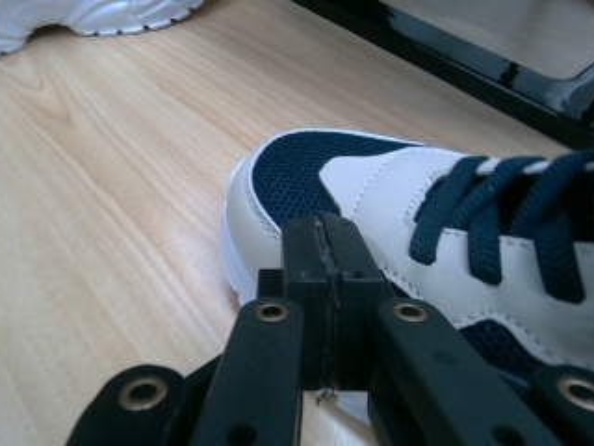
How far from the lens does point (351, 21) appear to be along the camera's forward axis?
0.894 ft

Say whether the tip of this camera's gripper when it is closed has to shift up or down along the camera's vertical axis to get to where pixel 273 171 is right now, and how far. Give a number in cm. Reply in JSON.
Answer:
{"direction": "up", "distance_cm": 2.4}

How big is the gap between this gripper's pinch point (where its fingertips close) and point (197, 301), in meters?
0.062

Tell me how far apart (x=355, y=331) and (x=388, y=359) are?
1.3cm

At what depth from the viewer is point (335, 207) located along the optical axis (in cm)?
12.2

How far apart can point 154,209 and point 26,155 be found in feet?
0.265

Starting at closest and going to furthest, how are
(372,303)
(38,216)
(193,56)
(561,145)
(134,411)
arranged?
1. (134,411)
2. (372,303)
3. (38,216)
4. (561,145)
5. (193,56)

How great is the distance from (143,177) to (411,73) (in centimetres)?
16.8

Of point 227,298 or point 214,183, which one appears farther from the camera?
point 214,183

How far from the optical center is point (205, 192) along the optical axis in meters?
0.185

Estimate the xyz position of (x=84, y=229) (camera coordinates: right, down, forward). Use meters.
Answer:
(-0.092, 0.003, 0.171)

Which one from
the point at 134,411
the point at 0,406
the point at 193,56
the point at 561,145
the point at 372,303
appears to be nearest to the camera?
the point at 134,411

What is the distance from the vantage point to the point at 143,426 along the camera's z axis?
0.049 meters

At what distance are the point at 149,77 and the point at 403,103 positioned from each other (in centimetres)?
15.2

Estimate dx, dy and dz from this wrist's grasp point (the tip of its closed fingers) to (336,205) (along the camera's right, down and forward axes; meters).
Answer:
(0.008, -0.012, 0.010)

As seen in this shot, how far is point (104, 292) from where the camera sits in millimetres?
153

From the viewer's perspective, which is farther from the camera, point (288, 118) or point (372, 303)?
point (288, 118)

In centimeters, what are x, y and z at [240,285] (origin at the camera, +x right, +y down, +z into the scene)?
(-2.0, 2.2, 13.9)

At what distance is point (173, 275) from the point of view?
158mm

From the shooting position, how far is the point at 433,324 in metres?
0.067

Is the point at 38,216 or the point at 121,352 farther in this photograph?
the point at 38,216

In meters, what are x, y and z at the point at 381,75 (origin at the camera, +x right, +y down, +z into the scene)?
(0.051, -0.089, 0.246)

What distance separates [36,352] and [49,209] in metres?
0.068

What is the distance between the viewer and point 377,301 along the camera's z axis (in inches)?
3.03

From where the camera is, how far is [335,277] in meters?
0.080

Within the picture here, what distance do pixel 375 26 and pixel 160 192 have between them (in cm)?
17.8

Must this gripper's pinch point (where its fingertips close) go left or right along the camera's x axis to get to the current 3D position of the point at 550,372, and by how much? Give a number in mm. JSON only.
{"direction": "right", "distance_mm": 31}
